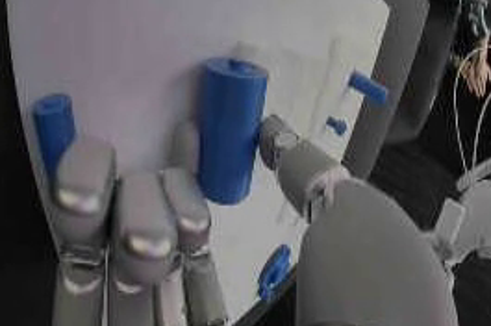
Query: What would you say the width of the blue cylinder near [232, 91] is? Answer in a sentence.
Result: The real-world width of the blue cylinder near [232, 91] is close to 2.9 centimetres.
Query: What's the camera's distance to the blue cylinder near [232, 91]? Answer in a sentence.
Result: The camera sees the blue cylinder near [232, 91] at a depth of 11.4 centimetres.
